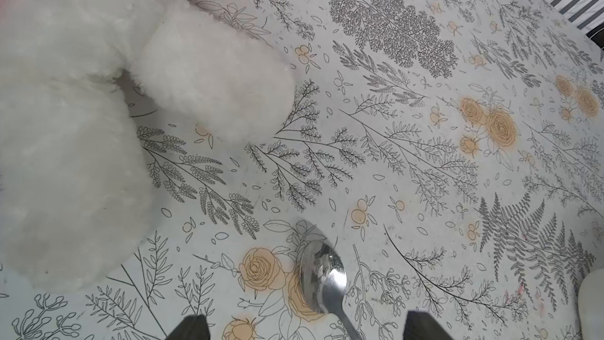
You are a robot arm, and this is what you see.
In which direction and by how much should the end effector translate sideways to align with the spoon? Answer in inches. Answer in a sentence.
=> The left-right offset of the spoon with respect to the end effector is 0.5 in to the right.
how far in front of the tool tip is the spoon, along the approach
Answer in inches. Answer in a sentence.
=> Looking down the gripper's axis, the fingertips are behind the spoon by 3.6 in.
